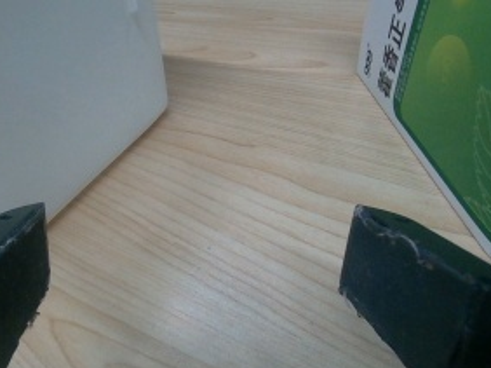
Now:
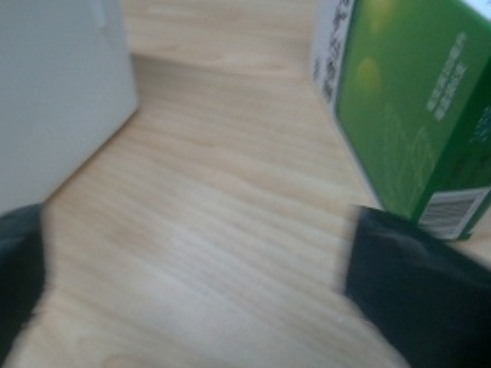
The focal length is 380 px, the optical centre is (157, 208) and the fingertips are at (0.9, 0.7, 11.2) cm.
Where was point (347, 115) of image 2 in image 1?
[415, 108]
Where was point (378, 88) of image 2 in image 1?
[465, 68]
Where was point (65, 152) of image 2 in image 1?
[89, 152]
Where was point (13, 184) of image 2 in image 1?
[30, 184]
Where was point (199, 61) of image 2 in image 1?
[232, 61]
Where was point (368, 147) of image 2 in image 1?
[447, 141]
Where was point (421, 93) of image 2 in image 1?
out of view
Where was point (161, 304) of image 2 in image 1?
[201, 322]
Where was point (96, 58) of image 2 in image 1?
[126, 48]
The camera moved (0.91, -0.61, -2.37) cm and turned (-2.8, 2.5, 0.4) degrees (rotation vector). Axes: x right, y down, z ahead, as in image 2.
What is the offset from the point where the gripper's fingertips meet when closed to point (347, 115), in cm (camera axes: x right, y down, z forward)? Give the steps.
In image 1: (415, 108)
Lens distortion: small
With the camera's turn undone = (415, 108) rotated by (2.8, -2.5, -0.4) degrees = (394, 89)
Parallax in x = 394 − 347 = 47 px
Pixels from centre = 394 − 157 = 237 px
Depth = (focal length × move right − pixels from centre × move ahead) / parallax = (380 × 0.91 − 237 × (-2.37)) / 47 = (345.8 − (-561.69)) / 47 = 907.49 / 47 = 19.3 cm
Right of the camera = (x − centre x) × depth / focal length = (347 − 157) × 19.3 / 380 = 9.7 cm
Down from the camera = (y − centre y) × depth / focal length = (115 − 208) × 19.3 / 380 = -4.7 cm
From the fingertips = (right, down, depth) − fingertips = (9.7, -4.7, 19.3) − (0.9, 0.7, 11.2) = (8.8, -5.4, 8.1) cm
Would the fingertips close on that exact spot? no
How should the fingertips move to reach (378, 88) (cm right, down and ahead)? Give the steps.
In image 1: (465, 68)
Lens distortion: small
With the camera's turn undone = (465, 68) rotated by (2.8, -2.5, -0.4) degrees = (443, 50)
Parallax in x = 443 − 378 = 65 px
Pixels from centre = 443 − 157 = 286 px
Depth = (focal length × move right − pixels from centre × move ahead) / parallax = (380 × 0.91 − 286 × (-2.37)) / 65 = (345.8 − (-677.82)) / 65 = 1023.62 / 65 = 15.7 cm
Right of the camera = (x − centre x) × depth / focal length = (378 − 157) × 15.7 / 380 = 9.1 cm
Down from the camera = (y − centre y) × depth / focal length = (88 − 208) × 15.7 / 380 = -5.0 cm
From the fingertips = (right, down, depth) − fingertips = (9.1, -5.0, 15.7) − (0.9, 0.7, 11.2) = (8.2, -5.7, 4.5) cm
Would the fingertips close on that exact spot? no
